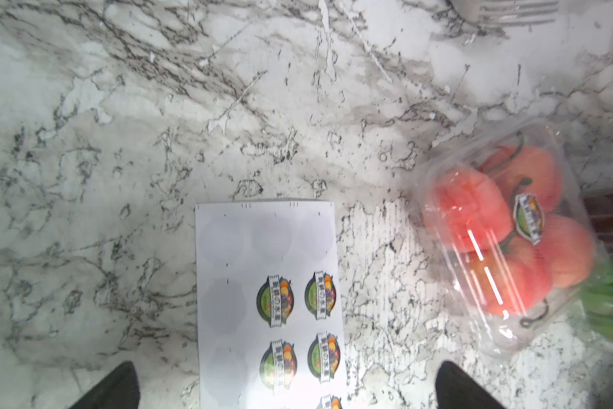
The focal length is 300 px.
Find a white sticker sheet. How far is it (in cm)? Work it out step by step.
Location: (269, 328)
Opposite edges: (197, 337), (343, 333)
Size in the image = sqrt((343 - 197)**2 + (337 - 333)**2) = 146 px
Physical size ~ 7.4 cm
Distance = focal length * physical size / size in the image = 300 * 7.4 / 146 = 15.2 cm
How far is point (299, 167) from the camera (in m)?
0.158
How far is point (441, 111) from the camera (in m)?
0.190
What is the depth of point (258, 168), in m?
0.152
